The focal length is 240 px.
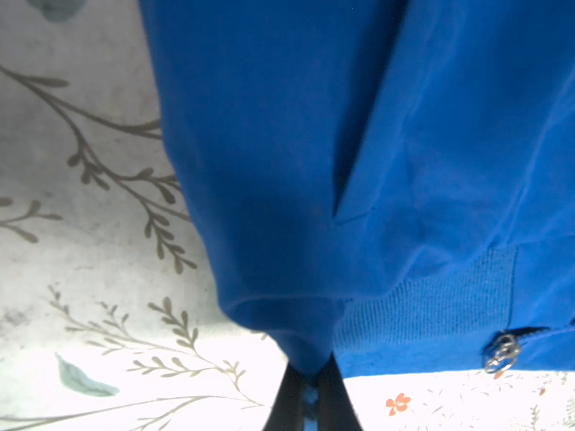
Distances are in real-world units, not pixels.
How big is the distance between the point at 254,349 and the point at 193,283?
0.043m

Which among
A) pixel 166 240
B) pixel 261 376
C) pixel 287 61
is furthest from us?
pixel 261 376

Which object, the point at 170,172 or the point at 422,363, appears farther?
the point at 422,363

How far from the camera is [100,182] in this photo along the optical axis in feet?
0.283

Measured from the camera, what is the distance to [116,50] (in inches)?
2.99

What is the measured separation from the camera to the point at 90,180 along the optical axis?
3.37 inches

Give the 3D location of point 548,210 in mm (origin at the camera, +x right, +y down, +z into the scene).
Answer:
(106, -2, 88)

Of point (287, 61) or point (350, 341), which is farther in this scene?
point (350, 341)

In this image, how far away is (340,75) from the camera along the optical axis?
0.069 meters

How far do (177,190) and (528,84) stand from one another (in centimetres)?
12.0

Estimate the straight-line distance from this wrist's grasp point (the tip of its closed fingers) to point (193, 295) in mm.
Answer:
52

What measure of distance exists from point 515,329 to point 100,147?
0.220m

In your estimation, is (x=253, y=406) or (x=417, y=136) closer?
(x=417, y=136)

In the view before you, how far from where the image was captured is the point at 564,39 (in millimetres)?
64

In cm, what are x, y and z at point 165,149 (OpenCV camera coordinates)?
(-4.0, -2.1, 8.5)

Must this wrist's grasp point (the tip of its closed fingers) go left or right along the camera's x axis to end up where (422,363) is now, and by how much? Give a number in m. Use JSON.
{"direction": "right", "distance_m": 0.069}

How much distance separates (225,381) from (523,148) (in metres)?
0.151

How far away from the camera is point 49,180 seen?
0.084m

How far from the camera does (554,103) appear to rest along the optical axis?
0.228 feet

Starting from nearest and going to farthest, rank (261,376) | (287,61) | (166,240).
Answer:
(287,61) → (166,240) → (261,376)

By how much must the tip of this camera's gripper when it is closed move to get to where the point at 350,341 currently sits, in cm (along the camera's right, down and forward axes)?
(2.2, 0.7, 2.0)

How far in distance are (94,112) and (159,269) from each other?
0.053 m

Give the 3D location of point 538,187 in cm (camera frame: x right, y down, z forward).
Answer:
(9.8, -1.0, 8.5)

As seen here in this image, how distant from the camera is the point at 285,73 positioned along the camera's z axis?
0.072 m

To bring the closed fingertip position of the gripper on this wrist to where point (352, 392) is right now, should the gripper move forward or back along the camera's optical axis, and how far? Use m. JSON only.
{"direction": "forward", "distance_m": 0.040}

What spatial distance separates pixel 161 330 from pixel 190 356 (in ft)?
0.058

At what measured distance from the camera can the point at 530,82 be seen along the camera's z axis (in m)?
0.068
